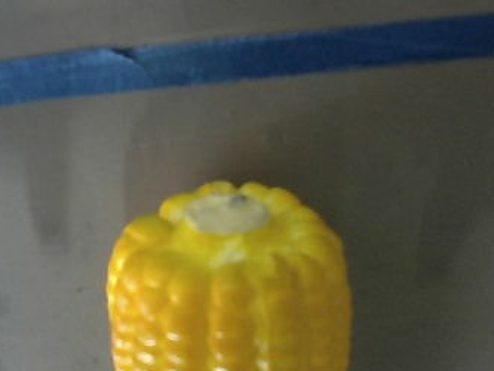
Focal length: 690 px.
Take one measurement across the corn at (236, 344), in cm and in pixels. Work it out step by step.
Actual span ≈ 4.8 cm
Endpoints: (112, 344), (349, 344)
Apparent span = 349 − 112 = 237 px
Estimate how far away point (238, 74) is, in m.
0.149
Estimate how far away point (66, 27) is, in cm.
14.3
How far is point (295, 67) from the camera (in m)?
0.149
